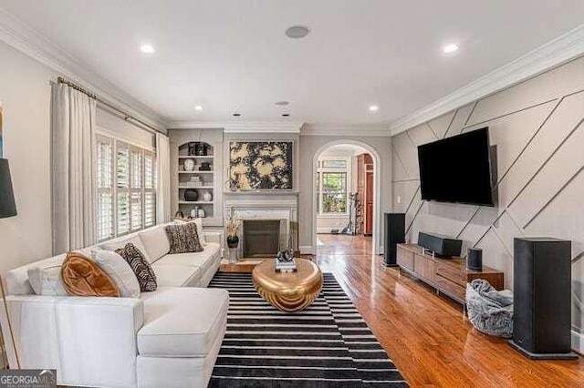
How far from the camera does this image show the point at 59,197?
314cm

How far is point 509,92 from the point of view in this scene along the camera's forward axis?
3.67m

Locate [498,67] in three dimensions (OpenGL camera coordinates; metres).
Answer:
(2.21, 1.35, -3.51)

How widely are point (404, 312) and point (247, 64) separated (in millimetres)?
3230

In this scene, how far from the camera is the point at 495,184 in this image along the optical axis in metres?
3.88

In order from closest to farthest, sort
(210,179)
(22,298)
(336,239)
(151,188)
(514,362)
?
(22,298) < (514,362) < (151,188) < (210,179) < (336,239)

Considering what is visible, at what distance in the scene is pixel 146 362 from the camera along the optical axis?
213 centimetres

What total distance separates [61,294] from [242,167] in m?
4.41

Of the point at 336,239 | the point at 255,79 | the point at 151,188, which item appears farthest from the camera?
the point at 336,239

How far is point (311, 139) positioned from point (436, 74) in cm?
339

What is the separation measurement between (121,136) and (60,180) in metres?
1.64

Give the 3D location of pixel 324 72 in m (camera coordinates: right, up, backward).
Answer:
(0.36, 1.35, -3.65)

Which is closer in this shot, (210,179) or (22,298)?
(22,298)

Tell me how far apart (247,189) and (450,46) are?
4.39 meters

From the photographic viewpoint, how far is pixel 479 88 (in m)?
4.00

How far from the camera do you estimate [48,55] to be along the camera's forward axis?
9.88 feet

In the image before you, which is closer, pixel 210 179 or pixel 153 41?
pixel 153 41

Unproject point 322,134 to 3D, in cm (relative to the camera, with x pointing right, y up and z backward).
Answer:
(64, 125, -686)

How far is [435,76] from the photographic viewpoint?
3.78m

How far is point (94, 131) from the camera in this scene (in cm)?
368

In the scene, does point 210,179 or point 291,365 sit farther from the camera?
point 210,179

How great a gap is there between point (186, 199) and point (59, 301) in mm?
4437

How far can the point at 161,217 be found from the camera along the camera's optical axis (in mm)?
5887
